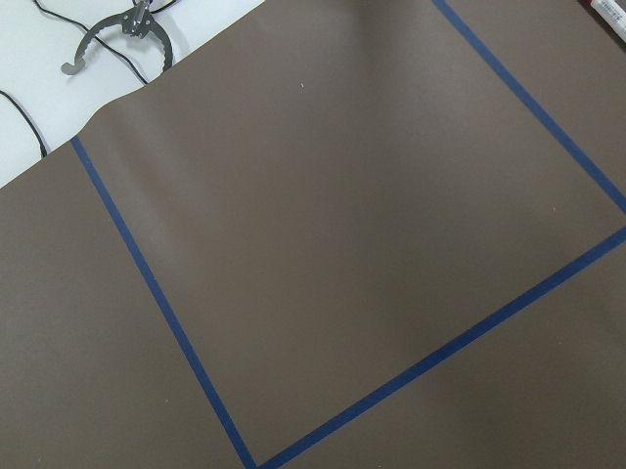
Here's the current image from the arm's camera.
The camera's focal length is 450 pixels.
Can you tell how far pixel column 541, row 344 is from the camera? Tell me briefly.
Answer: I'd say 39 cm.
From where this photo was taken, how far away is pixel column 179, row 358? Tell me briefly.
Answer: It's 44 cm away.
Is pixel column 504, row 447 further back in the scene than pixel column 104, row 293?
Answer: no
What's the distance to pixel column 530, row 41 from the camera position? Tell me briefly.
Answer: That's 44 cm.
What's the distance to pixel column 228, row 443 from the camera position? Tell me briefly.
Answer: Roughly 42 cm.
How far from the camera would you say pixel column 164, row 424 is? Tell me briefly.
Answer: Its depth is about 43 cm.
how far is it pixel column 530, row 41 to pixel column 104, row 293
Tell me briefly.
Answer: Somewhere around 49 cm.
